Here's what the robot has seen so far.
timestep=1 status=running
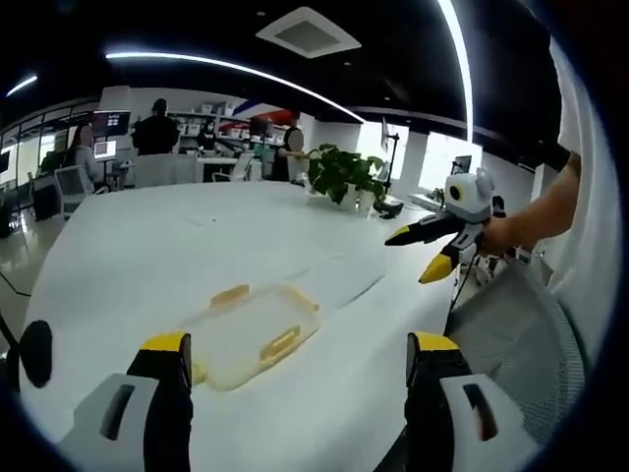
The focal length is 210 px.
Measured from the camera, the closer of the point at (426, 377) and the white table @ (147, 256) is the point at (426, 377).
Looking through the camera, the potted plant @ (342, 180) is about eighty-five centimetres away.
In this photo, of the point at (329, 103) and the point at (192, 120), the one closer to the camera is the point at (192, 120).
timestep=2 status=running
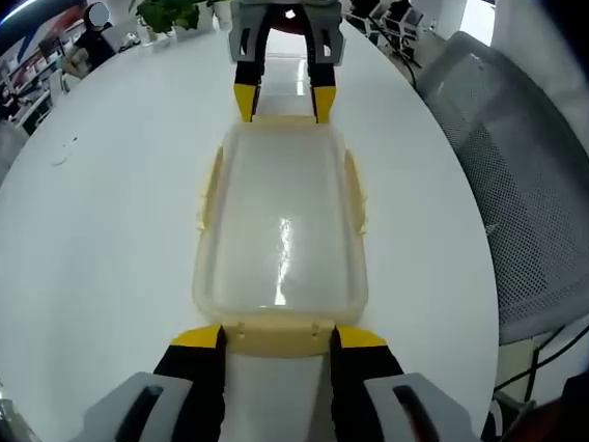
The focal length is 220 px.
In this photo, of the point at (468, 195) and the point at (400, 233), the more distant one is the point at (468, 195).
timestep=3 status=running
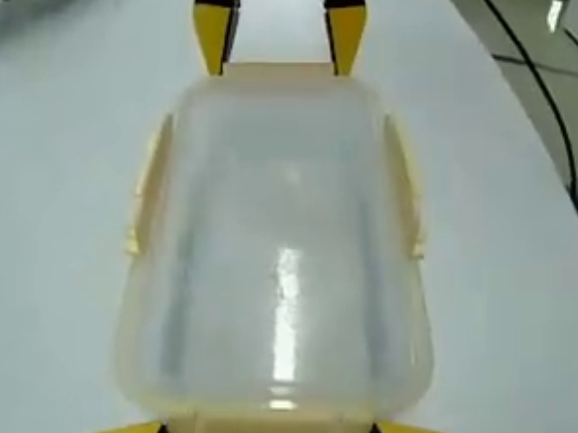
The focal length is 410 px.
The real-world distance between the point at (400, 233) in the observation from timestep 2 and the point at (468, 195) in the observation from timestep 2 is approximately eleven centimetres.
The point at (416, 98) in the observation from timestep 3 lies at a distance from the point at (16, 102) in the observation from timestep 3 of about thirty-nine centimetres.
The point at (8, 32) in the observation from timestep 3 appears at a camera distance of forty-seven centimetres.
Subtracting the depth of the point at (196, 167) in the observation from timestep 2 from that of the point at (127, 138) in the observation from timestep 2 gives three centimetres.
